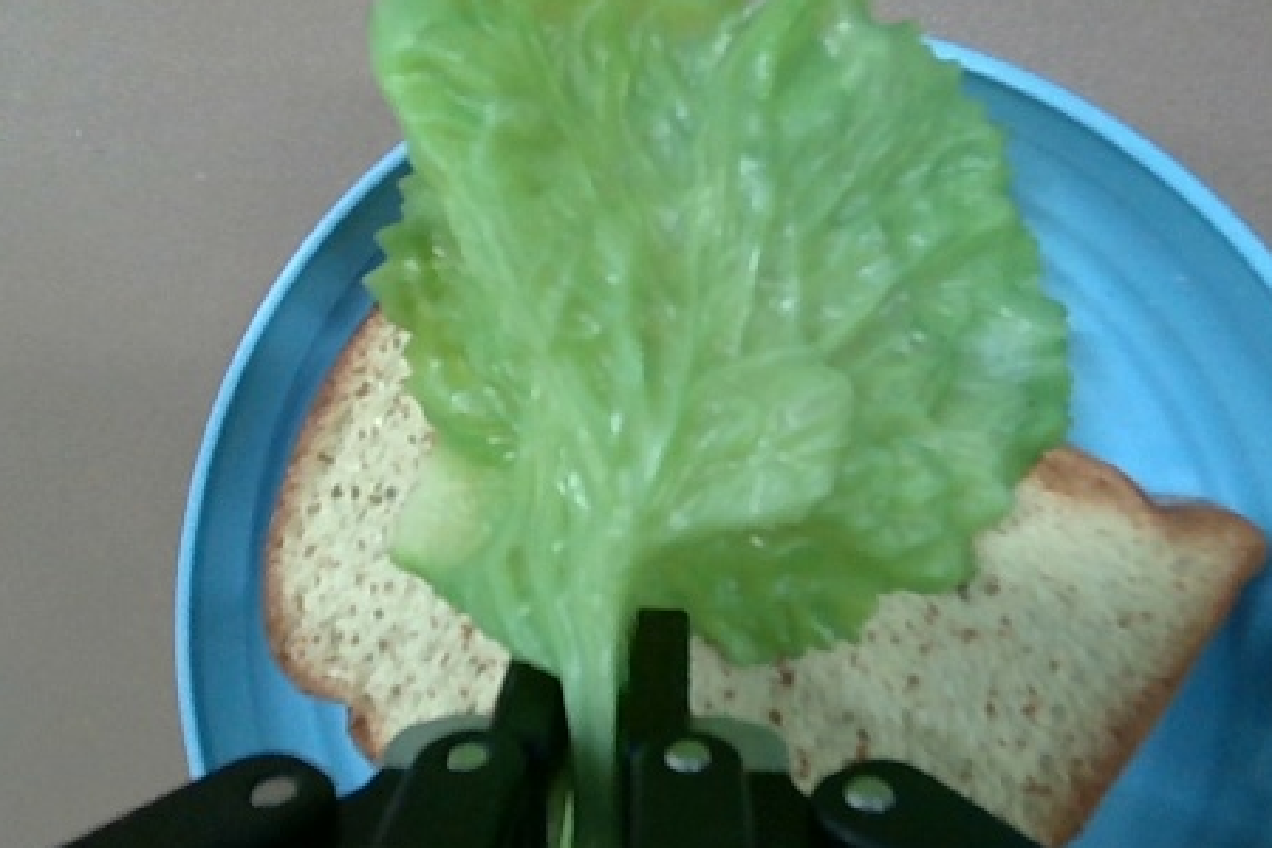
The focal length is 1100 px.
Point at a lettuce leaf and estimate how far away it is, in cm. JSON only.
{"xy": [705, 351], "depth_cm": 13.9}
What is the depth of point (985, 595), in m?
0.163
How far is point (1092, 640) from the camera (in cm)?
15.9
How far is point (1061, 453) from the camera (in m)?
0.162
